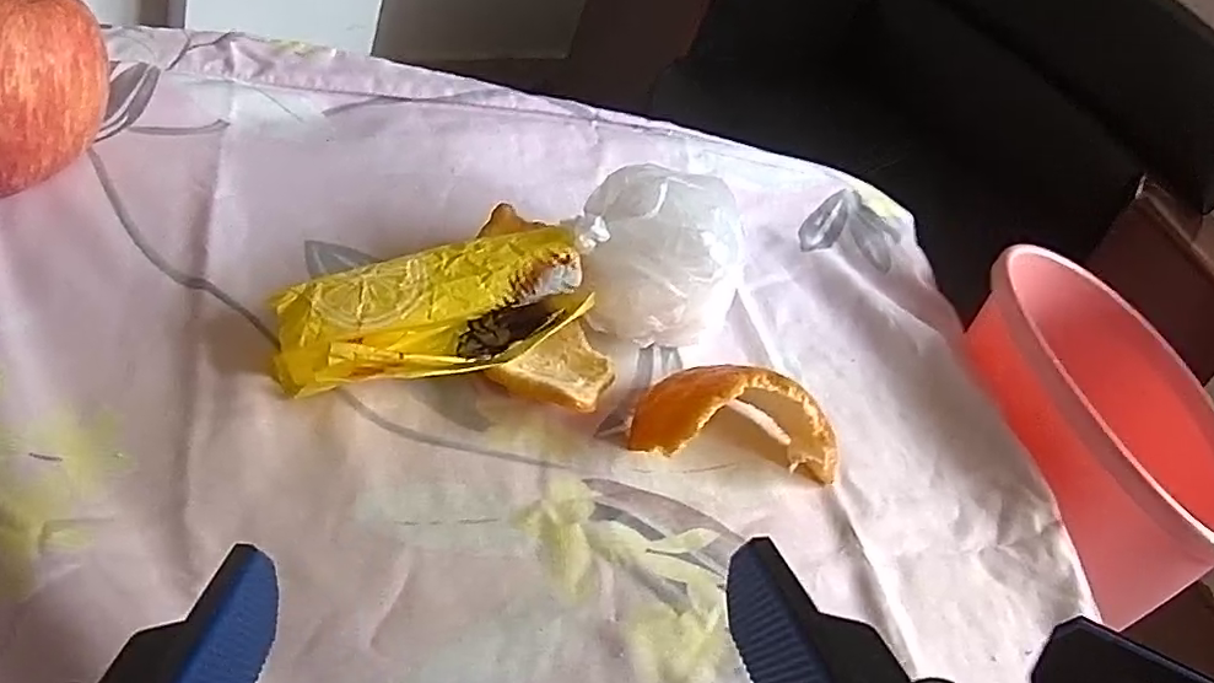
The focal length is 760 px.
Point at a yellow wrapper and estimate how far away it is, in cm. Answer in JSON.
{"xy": [425, 311], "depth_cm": 20.7}
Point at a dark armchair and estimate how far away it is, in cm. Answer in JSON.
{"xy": [944, 64], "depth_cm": 99.8}
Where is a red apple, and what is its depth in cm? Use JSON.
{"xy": [10, 103], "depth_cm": 19.7}
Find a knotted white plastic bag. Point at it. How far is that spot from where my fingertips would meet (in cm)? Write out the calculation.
Where the fingertips would meet: at (506, 554), depth: about 13.1 cm
Knotted white plastic bag: at (658, 253), depth: about 22.6 cm
Ahead = object depth - fingertip depth = 22.6 - 13.1 = 9.5 cm
Right of the fingertips: about 4.6 cm
Down from the fingertips: about -6.6 cm
Straight-line distance = sqrt(ahead^2 + right^2 + down^2) = sqrt(9.5^2 + 4.6^2 + (-6.6)^2) = 12.4 cm
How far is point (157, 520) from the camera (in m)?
0.166
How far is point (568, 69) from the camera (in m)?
1.037
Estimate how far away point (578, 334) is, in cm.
24.0
